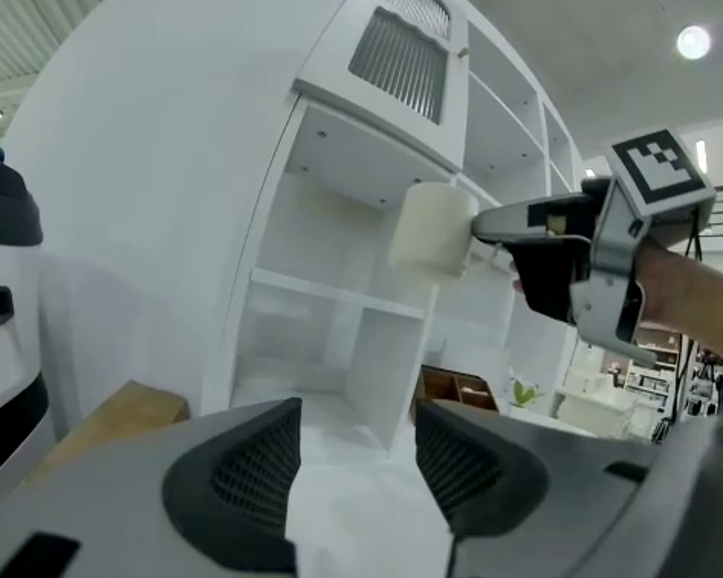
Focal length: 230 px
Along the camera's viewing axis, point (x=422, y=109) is 32.2 cm out.
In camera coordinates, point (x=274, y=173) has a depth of 24.8 cm.
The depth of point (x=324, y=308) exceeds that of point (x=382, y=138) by 28.9 cm.
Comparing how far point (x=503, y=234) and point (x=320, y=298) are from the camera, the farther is point (x=320, y=298).
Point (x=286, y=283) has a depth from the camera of 26.2 cm.
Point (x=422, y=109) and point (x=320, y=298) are 47.0 cm apart.
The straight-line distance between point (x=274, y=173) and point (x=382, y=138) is 17.0 cm.
